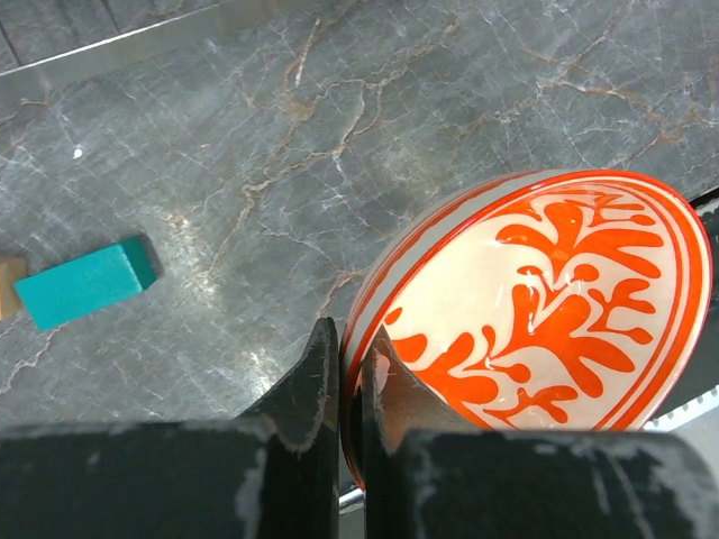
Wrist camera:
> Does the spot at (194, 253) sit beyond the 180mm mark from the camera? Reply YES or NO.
YES
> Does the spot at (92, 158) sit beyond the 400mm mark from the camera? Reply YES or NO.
NO
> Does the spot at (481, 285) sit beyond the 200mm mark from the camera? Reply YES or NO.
NO
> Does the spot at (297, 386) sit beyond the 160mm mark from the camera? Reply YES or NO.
NO
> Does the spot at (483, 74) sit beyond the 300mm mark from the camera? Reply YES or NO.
NO
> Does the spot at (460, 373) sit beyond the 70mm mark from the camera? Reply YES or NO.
YES
